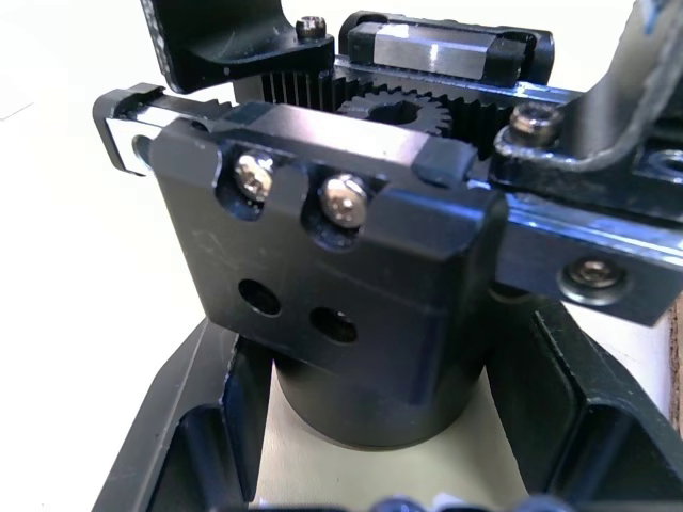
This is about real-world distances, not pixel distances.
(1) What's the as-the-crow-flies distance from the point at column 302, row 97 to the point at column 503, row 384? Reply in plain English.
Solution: Roughly 6.1 centimetres in a straight line.
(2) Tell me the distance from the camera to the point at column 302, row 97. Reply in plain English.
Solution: Close to 7.1 centimetres.
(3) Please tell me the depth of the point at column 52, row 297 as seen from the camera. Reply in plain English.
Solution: Looks like 11.2 centimetres.
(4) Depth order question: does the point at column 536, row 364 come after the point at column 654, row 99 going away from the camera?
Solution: yep
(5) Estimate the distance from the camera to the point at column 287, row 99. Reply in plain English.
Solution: Close to 7.1 centimetres.
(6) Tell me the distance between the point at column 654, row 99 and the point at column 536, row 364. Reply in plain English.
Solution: About 4.3 centimetres apart.
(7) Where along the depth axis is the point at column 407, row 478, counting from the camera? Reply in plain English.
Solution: 8.1 centimetres from the camera.
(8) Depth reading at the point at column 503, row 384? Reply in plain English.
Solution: I'd say 7.3 centimetres.
